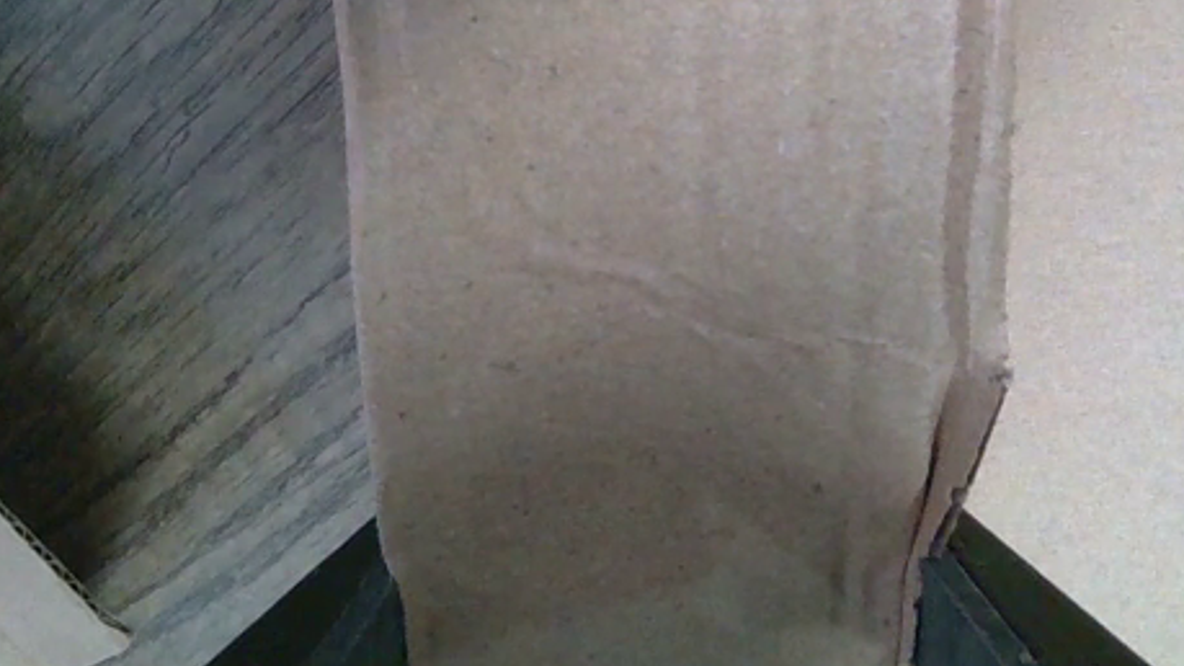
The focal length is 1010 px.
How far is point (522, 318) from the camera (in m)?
0.072
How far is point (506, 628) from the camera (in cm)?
7.7
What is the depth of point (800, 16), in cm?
6.9
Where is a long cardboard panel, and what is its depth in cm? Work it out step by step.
Pixel: (656, 202)
Opposite edges: (349, 178), (1007, 178)
Span in the image = 1007 - 349 = 658 px
True span ≈ 4.6 cm
Depth = focal length * true span / span in the image = 1010 * 4.6 / 658 = 7.1 cm
